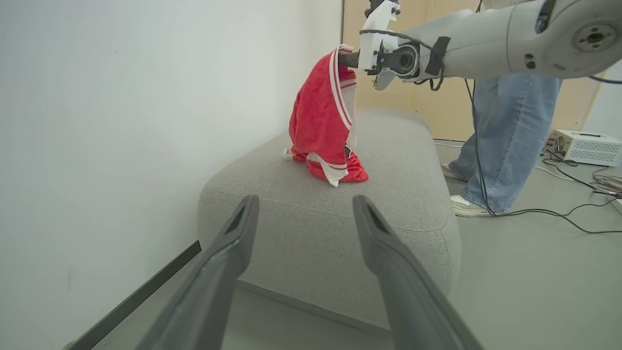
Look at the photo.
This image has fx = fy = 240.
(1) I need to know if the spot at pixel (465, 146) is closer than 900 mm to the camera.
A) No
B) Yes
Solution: A
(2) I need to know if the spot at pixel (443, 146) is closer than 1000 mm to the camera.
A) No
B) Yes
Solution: A
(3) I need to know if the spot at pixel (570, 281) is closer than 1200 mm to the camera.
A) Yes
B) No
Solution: A
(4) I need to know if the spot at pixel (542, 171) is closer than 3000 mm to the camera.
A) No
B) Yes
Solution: B
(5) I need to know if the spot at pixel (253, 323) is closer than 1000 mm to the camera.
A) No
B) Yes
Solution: B
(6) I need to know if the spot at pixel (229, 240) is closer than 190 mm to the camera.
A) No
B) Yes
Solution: B
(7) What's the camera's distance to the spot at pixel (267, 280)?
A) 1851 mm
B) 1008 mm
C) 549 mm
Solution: C
